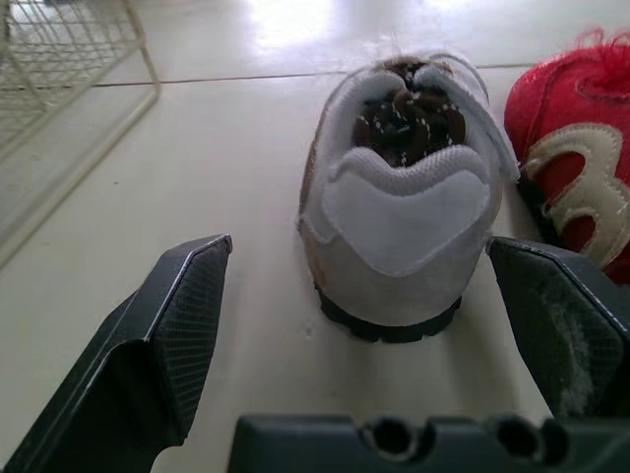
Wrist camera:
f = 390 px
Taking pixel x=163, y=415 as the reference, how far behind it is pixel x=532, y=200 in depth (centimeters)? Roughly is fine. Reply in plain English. Around 8cm deeper.
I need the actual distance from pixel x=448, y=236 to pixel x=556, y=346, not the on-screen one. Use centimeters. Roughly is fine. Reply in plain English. It comes to 3cm.
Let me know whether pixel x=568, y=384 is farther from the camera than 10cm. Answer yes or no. No
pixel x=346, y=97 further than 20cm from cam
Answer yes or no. No
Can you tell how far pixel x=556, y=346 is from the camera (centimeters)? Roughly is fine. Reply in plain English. 7cm, roughly.
